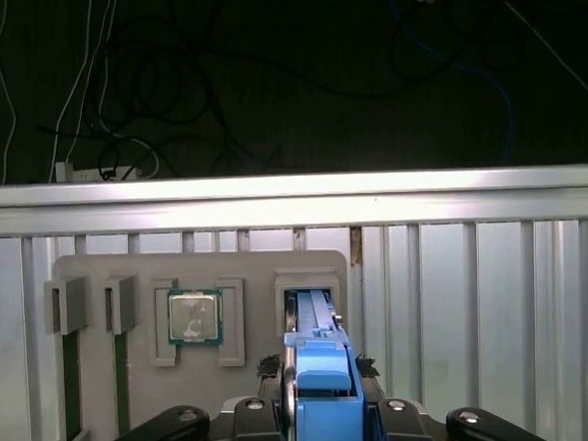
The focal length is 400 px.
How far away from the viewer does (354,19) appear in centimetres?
108.1

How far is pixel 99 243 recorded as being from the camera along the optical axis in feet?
0.92

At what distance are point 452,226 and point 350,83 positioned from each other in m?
0.90

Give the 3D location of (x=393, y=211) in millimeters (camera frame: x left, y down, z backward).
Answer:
(-70, -7, -279)

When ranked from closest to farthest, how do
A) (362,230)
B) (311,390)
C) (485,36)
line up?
(311,390) < (362,230) < (485,36)

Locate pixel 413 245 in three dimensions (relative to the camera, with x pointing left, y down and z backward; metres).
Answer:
(-0.084, 0.018, -0.279)

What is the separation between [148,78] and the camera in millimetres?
1106

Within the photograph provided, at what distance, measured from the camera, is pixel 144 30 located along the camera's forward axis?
43.36 inches

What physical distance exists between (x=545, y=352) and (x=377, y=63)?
96.4 cm

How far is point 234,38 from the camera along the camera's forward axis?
1.09m

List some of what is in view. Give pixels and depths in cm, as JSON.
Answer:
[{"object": "grey fixture plate", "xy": [97, 384], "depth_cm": 27.4}, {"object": "disk", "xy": [319, 375], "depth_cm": 11.8}, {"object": "processor chip", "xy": [195, 315], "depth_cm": 26.1}]

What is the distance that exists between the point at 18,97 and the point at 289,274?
124.2 cm

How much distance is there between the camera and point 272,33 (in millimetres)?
1086

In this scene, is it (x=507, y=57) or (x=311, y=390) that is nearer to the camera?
(x=311, y=390)

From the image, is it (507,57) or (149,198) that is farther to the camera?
(507,57)

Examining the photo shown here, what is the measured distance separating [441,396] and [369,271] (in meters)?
0.10

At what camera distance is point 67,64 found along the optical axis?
1.11 metres

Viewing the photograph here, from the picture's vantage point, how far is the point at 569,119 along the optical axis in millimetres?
1090
